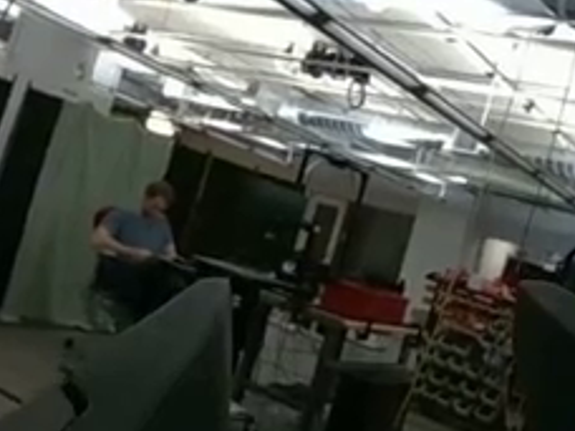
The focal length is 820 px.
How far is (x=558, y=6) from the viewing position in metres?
3.63

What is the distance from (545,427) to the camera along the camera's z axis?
95mm

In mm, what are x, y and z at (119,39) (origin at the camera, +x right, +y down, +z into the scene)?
(-1212, -1284, 5887)

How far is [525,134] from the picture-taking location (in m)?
5.68

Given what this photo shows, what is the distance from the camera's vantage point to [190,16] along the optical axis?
19.115 ft

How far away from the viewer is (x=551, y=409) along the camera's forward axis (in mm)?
93

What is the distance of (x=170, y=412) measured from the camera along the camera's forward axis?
0.07m

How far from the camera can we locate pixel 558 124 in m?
5.51

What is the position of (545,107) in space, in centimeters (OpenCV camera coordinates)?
(178.4, -75.0, 556.3)

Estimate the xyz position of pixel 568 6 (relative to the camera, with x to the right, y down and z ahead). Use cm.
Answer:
(127.1, -94.6, 361.2)

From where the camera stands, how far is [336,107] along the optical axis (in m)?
5.89

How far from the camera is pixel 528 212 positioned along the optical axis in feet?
18.44
